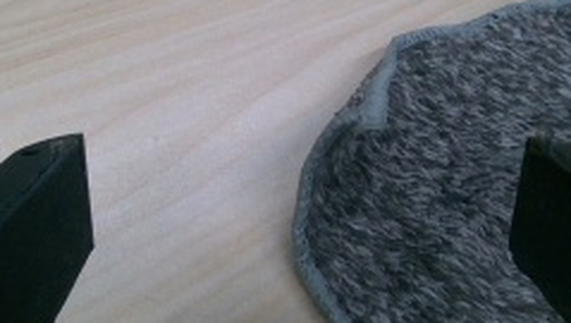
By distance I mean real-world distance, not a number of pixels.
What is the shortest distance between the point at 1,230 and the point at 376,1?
0.17 m

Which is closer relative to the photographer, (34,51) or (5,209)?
(5,209)

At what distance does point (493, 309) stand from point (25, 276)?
12.8 centimetres

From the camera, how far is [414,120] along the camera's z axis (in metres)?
0.18

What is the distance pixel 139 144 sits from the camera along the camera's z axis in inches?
6.17

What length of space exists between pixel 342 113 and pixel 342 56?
0.03 meters

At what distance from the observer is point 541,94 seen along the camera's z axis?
192 mm

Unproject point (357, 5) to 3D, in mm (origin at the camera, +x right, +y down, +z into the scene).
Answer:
(27, -59, 197)

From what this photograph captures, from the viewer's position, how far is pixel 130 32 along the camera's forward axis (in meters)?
0.17

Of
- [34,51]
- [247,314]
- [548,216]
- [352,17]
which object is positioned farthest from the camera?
[352,17]

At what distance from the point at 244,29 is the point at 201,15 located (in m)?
0.02

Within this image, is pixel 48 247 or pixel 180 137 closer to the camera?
pixel 48 247

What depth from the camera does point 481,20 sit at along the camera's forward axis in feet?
0.66

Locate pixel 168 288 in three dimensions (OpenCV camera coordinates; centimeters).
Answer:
(-3.2, 3.4, 14.0)

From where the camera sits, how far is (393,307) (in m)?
0.15

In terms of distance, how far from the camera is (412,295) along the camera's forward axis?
0.15m

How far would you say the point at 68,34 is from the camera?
0.17 m

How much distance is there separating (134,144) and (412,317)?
94 millimetres

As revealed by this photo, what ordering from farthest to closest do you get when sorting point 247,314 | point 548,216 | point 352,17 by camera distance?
1. point 352,17
2. point 247,314
3. point 548,216

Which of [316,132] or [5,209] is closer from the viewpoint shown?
[5,209]

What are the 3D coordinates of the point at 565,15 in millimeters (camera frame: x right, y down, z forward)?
(112, -59, 212)

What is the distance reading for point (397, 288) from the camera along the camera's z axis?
0.491ft

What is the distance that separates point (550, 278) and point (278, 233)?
77 millimetres
